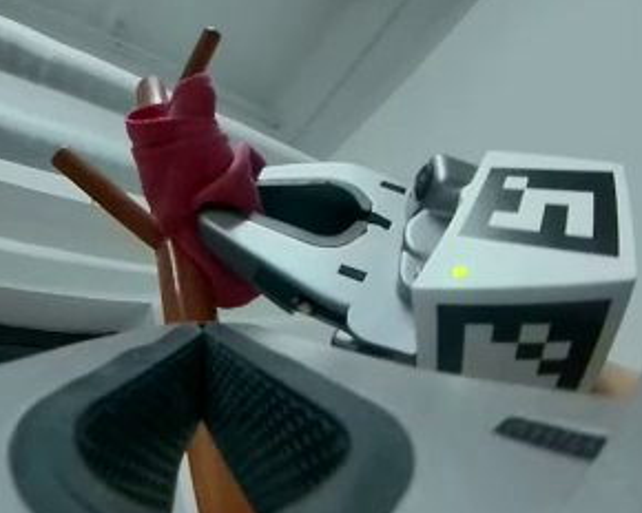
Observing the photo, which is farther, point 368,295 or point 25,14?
point 25,14

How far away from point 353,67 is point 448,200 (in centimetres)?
201.5

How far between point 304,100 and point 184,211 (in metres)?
2.10

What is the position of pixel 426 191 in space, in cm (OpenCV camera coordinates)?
(4.5, -2.6, 14.5)

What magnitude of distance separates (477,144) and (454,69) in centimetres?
38.3

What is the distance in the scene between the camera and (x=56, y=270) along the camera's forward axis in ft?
2.23

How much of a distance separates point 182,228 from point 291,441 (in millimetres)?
128

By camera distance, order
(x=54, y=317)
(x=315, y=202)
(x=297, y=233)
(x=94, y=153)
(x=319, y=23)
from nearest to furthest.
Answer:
(x=297, y=233), (x=315, y=202), (x=94, y=153), (x=54, y=317), (x=319, y=23)

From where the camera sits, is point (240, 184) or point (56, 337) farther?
point (56, 337)

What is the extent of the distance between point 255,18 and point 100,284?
1658mm

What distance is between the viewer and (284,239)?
15.5cm

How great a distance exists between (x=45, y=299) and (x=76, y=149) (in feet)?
1.36

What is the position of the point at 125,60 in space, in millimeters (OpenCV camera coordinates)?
(-912, -946, 1226)

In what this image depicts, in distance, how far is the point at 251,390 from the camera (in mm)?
91

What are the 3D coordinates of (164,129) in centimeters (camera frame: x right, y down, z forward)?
(-7.2, -6.0, 13.8)

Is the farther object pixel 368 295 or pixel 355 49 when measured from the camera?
pixel 355 49

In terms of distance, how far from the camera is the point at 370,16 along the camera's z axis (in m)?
1.73

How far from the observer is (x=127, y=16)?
116.3cm

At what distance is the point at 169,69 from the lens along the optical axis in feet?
4.77

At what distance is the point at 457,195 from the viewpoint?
0.14 m

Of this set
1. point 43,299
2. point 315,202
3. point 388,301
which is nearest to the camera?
point 388,301

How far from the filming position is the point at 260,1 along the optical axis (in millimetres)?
1475

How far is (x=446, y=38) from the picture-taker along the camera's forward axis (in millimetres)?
1403
